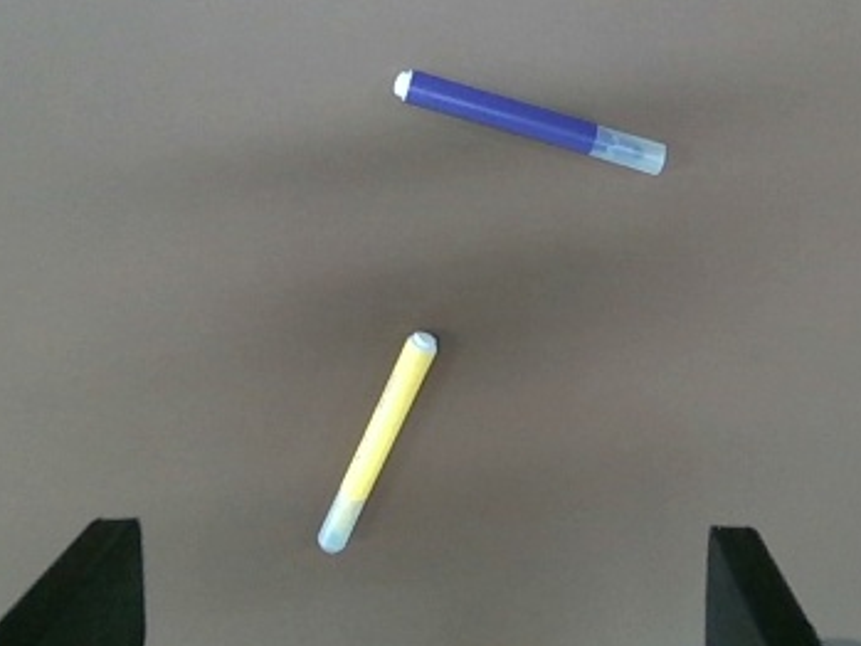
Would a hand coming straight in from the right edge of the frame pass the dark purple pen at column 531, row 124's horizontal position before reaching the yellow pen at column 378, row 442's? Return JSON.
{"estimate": "yes"}

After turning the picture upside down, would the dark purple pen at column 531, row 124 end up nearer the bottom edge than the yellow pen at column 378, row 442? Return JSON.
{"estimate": "yes"}

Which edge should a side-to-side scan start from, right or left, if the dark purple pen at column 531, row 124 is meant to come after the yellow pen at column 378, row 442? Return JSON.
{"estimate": "left"}

